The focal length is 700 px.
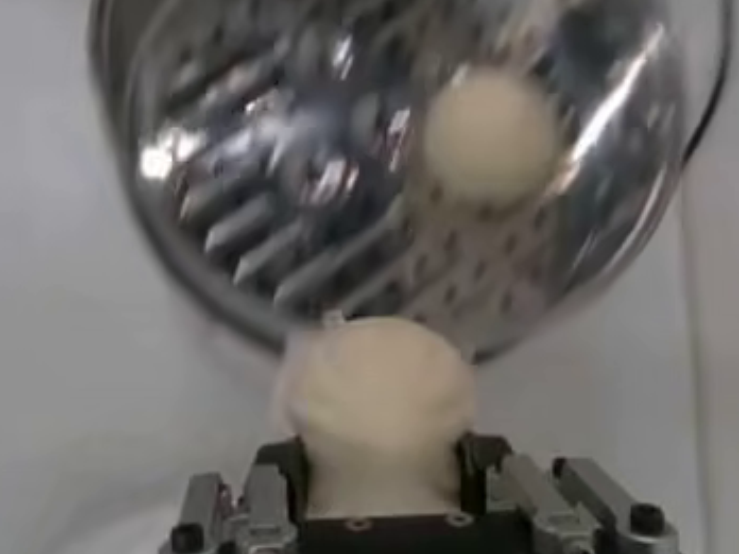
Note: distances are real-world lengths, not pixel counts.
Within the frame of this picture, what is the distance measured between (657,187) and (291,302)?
0.636ft

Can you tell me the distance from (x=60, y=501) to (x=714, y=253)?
1.801ft

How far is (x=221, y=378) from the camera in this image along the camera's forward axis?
0.50 m

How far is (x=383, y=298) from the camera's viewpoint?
0.38 metres

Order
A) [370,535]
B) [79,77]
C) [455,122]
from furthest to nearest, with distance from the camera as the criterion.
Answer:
1. [79,77]
2. [455,122]
3. [370,535]

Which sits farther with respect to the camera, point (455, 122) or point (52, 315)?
point (52, 315)

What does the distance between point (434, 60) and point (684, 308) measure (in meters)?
0.32

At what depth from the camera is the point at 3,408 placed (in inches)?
18.31

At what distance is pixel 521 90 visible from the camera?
386mm

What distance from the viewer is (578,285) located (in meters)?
0.34

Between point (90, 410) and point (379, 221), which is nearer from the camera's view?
point (379, 221)

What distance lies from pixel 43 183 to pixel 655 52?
0.42 meters

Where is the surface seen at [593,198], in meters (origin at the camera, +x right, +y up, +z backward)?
(0.121, 0.042, -0.384)

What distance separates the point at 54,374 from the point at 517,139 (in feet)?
1.13

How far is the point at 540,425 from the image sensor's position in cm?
53.9

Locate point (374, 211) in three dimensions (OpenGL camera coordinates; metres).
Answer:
(0.003, 0.037, -0.396)

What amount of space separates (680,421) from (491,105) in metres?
0.33

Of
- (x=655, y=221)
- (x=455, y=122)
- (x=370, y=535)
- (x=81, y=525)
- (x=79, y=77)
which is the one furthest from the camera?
(x=79, y=77)

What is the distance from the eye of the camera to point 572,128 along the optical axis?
0.41 m

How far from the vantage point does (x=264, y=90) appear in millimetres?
405

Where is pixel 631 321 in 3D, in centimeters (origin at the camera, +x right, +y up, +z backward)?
(21.5, -3.7, -58.0)

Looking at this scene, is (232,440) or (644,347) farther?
(644,347)

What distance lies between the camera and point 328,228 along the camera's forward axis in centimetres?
38.9
